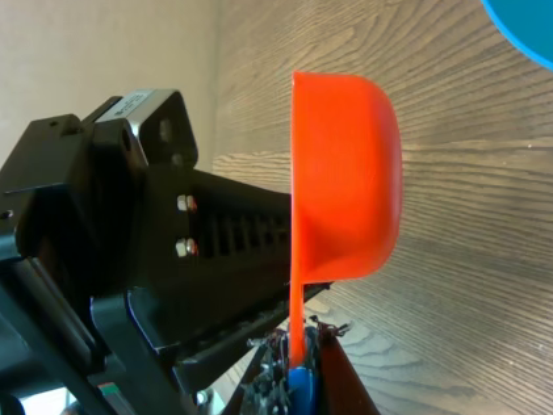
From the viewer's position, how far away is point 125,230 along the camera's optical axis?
0.414 feet

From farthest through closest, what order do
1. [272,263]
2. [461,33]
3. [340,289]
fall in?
[340,289] > [461,33] > [272,263]

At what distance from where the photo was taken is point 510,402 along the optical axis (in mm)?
247

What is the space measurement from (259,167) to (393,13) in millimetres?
310

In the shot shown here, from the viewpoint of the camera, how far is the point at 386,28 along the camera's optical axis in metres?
0.359

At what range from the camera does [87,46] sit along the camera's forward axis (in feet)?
2.359

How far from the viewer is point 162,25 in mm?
760

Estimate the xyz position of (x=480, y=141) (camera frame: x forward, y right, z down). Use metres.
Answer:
(0.270, 0.134, -0.044)

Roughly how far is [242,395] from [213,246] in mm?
80

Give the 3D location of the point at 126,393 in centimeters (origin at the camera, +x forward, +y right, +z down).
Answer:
(12.7, -4.3, 5.3)

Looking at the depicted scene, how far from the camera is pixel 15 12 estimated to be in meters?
0.672

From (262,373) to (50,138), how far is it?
0.304ft

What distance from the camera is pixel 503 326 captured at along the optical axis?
0.252 metres

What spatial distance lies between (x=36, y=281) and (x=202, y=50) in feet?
2.519

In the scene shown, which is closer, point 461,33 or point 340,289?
point 461,33

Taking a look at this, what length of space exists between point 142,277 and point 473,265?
0.232 metres

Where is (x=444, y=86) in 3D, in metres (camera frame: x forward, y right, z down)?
(0.298, 0.122, -0.088)

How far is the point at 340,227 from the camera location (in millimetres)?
104

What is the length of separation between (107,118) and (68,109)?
64.5cm

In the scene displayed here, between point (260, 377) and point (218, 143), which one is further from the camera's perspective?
point (218, 143)

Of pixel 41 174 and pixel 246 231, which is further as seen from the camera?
pixel 246 231

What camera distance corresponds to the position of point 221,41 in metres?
0.801

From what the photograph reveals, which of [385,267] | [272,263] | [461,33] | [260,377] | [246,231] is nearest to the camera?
[260,377]
